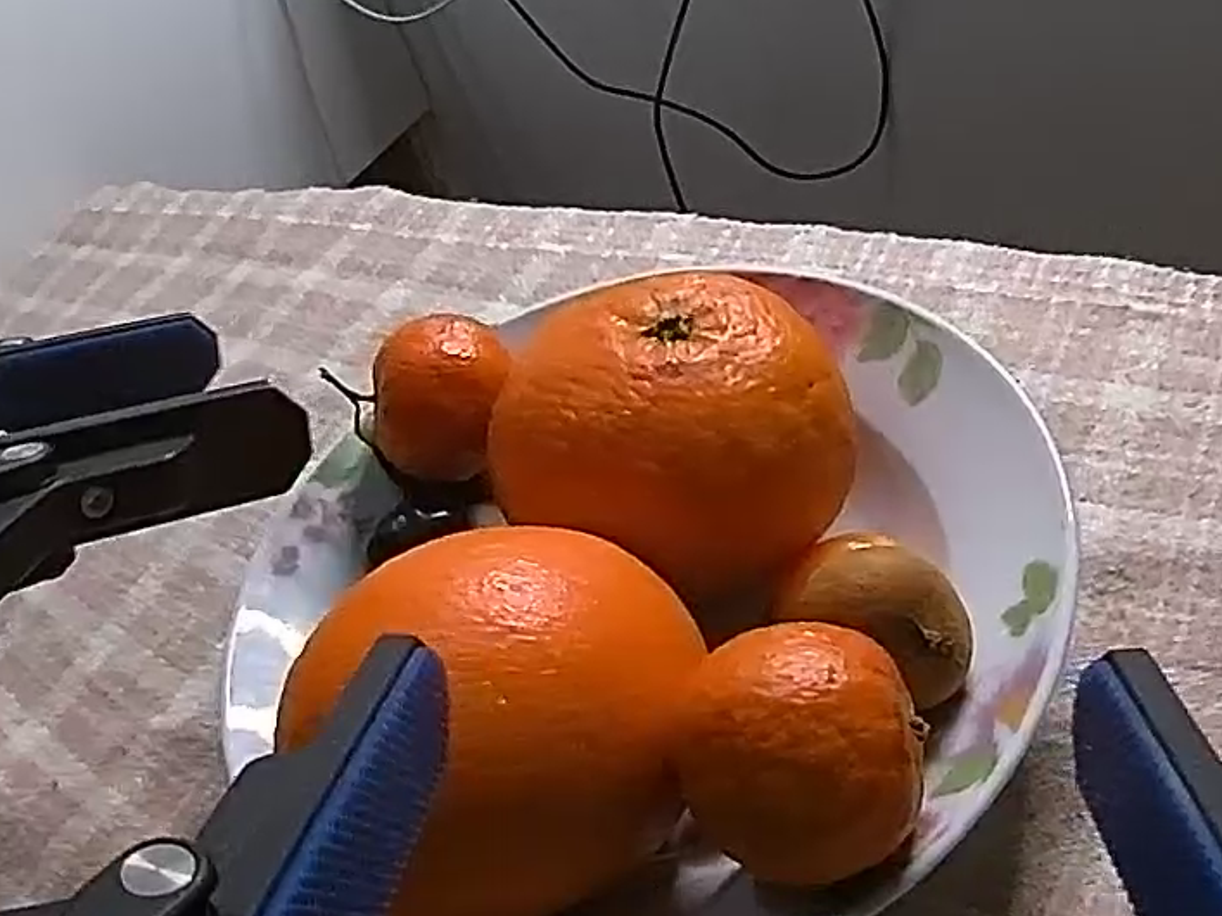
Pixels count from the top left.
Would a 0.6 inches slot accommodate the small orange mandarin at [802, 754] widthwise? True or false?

false

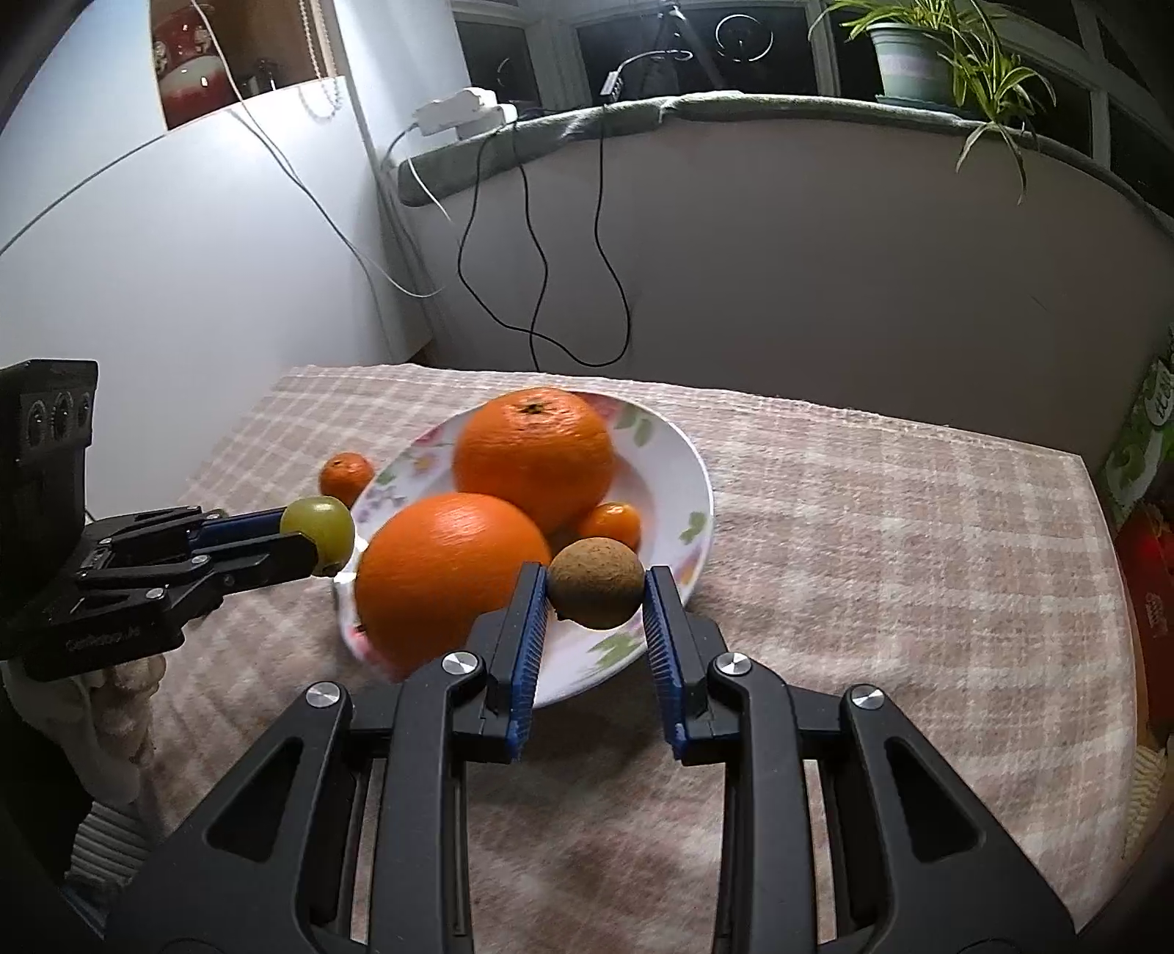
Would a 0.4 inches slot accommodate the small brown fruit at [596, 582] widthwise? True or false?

false

